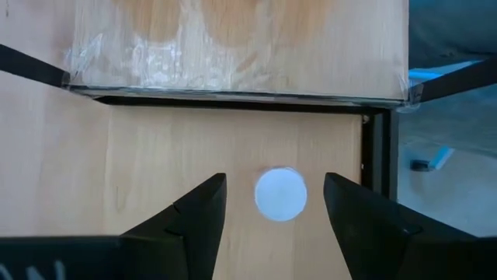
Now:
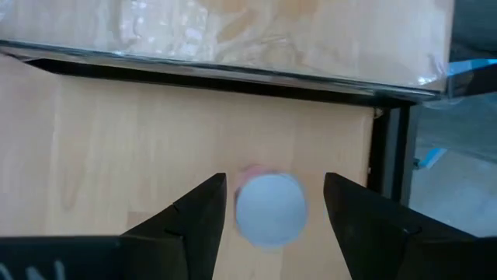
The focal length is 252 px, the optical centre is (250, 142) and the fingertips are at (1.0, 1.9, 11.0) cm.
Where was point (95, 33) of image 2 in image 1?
[145, 75]
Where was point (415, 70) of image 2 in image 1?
[383, 84]
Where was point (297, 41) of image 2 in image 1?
[291, 70]
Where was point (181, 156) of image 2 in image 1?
[208, 162]
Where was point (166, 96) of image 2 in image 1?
[195, 116]
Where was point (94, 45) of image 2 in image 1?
[145, 84]
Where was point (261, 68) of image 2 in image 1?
[266, 92]
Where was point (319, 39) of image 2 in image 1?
[308, 67]
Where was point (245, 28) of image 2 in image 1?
[253, 64]
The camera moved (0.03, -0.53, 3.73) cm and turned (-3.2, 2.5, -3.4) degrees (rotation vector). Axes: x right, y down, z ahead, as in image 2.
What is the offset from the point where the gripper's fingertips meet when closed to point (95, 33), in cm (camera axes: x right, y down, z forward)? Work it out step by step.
Same point in image 1: (145, 75)
Lens distortion: small
Without the rotation = (145, 75) rotated by (3.2, -2.5, 3.4) degrees = (135, 52)
Disparity in x = 135 - 95 = 40 px
Pixels from centre = 135 - 250 = -115 px
Depth = (focal length * move right - pixels from centre * move ahead) / disparity = (252 * 0.03 - (-115) * 3.73) / 40 = (7.56 - (-428.95)) / 40 = 436.51 / 40 = 10.9 cm
Right of the camera = (x - centre x) * depth / focal length = (95 - 250) * 10.9 / 252 = -6.7 cm
Down from the camera = (y - centre y) * depth / focal length = (33 - 142) * 10.9 / 252 = -4.7 cm
From the fingertips = (right, down, depth) - fingertips = (-6.7, -4.7, 10.9) - (1.0, 1.9, 11.0) = (-7.7, -6.6, -0.1) cm
Would closing now pinch that exact spot? no
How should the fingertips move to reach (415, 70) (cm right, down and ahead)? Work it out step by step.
Same point in image 1: (383, 84)
Lens distortion: small
Without the rotation = (383, 84) rotated by (3.2, -2.5, 3.4) degrees = (374, 78)
Disparity in x = 374 - 415 = -41 px
Pixels from centre = 374 - 250 = 124 px
Depth = (focal length * move right - pixels from centre * move ahead) / disparity = (252 * 0.03 - 124 * 3.73) / (-41) = (7.56 - 462.52) / (-41) = -454.96 / (-41) = 11.1 cm
Right of the camera = (x - centre x) * depth / focal length = (415 - 250) * 11.1 / 252 = 7.3 cm
Down from the camera = (y - centre y) * depth / focal length = (70 - 142) * 11.1 / 252 = -3.2 cm
From the fingertips = (right, down, depth) - fingertips = (7.3, -3.2, 11.1) - (1.0, 1.9, 11.0) = (6.3, -5.1, 0.1) cm
Would closing now pinch that exact spot? no
